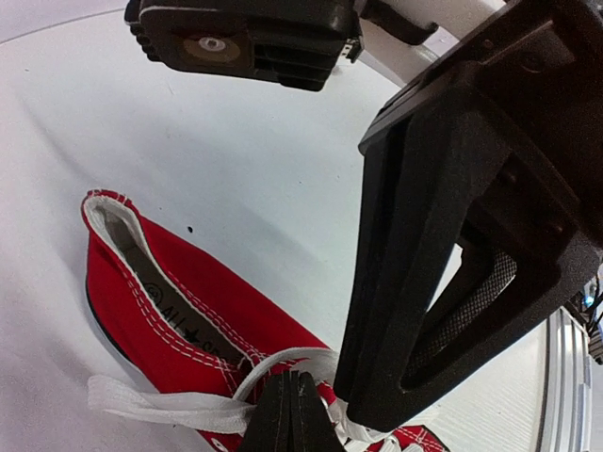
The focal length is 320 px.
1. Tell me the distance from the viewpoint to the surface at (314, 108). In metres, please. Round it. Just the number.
0.34
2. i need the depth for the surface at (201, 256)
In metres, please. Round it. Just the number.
0.14
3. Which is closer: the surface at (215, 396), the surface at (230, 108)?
surface at (215, 396)
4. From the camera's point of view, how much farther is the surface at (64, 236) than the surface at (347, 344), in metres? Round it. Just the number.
0.08
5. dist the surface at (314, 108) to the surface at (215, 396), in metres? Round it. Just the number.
0.31
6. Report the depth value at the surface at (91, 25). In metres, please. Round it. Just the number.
0.31
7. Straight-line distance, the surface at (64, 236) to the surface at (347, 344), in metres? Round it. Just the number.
0.17
